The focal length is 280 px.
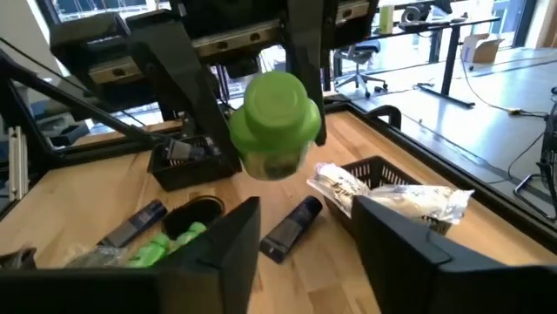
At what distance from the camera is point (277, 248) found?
35.1cm

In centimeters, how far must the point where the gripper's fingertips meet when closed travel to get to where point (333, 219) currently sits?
29.9

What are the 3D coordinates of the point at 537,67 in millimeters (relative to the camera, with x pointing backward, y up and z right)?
(-3497, 1114, 3163)

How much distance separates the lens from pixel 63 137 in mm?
2426

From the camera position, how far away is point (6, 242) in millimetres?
421

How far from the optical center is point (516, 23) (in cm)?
391.9

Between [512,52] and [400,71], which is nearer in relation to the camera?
[400,71]

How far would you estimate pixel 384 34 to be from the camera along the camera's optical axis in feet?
7.360

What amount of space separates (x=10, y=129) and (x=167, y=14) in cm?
64.1

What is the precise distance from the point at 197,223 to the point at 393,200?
25.2 centimetres

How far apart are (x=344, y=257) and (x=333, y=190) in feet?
0.264

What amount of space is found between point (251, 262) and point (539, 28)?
554.2cm

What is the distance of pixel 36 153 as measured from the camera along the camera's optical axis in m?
0.593

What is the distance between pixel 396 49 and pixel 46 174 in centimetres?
384.6

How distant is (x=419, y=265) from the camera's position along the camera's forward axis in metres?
0.063

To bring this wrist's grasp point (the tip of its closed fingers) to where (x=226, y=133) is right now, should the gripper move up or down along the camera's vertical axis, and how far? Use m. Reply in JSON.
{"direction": "up", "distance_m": 0.029}

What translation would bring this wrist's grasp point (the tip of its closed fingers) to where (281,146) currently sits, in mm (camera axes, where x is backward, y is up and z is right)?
(-5, 23, -12)

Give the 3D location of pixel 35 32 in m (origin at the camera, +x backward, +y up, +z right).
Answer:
(-2.694, 1.192, -2.396)

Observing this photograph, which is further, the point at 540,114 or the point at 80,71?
the point at 540,114

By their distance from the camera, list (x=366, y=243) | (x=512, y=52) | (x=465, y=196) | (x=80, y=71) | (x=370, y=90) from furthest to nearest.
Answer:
(x=512, y=52) → (x=370, y=90) → (x=465, y=196) → (x=80, y=71) → (x=366, y=243)

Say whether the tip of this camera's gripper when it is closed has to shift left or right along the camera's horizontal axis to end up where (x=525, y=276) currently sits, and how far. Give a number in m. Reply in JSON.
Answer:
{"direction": "right", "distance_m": 0.023}

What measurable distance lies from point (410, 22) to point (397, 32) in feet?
0.961

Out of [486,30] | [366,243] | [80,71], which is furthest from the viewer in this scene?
[486,30]

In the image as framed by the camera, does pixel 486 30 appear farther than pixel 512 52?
No

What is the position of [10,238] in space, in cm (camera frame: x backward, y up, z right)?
(-42.8, -12.5, -41.9)

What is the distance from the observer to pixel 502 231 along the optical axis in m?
0.343

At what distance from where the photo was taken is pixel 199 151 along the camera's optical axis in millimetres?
541
